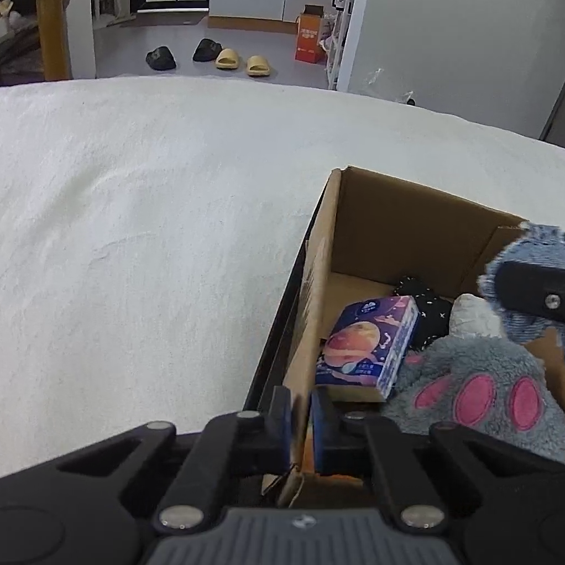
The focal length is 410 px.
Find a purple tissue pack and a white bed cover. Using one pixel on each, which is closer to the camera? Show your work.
Purple tissue pack: at (357, 365), depth ≈ 22.1 cm
White bed cover: at (78, 255), depth ≈ 32.5 cm
Comparison: 22.1 < 32.5
Answer: purple tissue pack
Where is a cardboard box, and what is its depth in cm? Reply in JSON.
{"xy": [355, 260], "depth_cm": 31.5}
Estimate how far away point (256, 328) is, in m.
0.30
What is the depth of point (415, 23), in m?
1.22
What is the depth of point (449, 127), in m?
0.58
